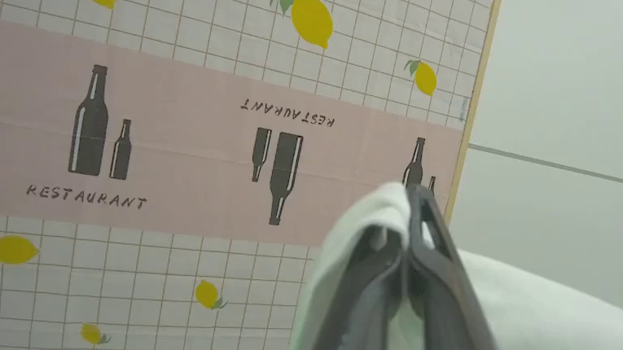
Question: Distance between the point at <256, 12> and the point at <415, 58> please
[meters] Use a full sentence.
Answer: A straight line from the point at <256, 12> to the point at <415, 58> would be 0.33 m long.

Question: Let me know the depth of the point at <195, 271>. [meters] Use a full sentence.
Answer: In this image, the depth of the point at <195, 271> is roughly 0.82 m.

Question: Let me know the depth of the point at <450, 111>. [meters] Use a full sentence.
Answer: In this image, the depth of the point at <450, 111> is roughly 0.85 m.

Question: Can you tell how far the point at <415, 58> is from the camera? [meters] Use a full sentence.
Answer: Along the camera's viewing axis, the point at <415, 58> is 0.82 m out.

